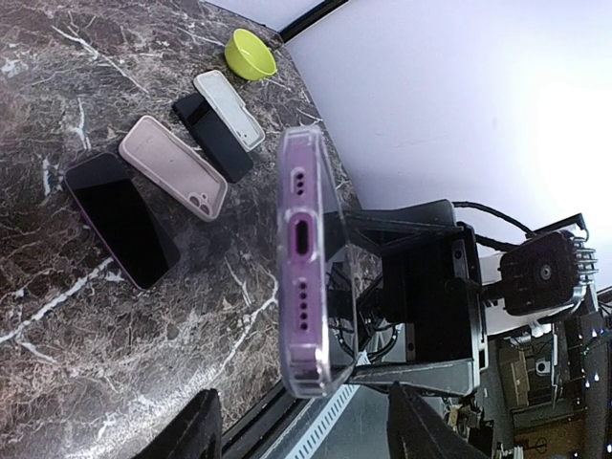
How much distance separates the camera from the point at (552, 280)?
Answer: Looking through the camera, the point at (552, 280) is about 124 mm away.
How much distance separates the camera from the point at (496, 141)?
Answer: Looking through the camera, the point at (496, 141) is about 675 mm away.
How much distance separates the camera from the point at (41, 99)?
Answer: Looking through the camera, the point at (41, 99) is about 256 mm away.
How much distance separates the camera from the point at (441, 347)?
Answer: Looking through the camera, the point at (441, 347) is about 182 mm away.
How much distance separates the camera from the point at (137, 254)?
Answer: Looking through the camera, the point at (137, 254) is about 299 mm away.
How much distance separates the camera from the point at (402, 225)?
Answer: Looking through the camera, the point at (402, 225) is about 173 mm away.
